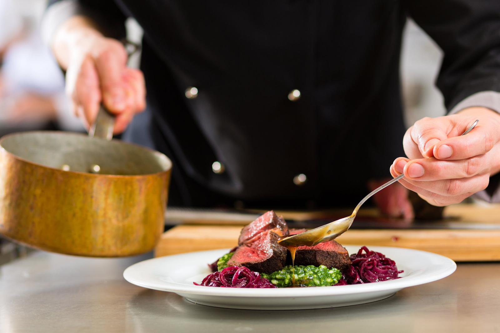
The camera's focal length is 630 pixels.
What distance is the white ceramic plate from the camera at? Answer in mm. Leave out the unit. 480
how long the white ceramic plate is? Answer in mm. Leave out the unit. 257
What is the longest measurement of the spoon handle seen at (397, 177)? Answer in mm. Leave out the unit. 128
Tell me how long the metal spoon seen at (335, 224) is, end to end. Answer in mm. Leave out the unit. 202
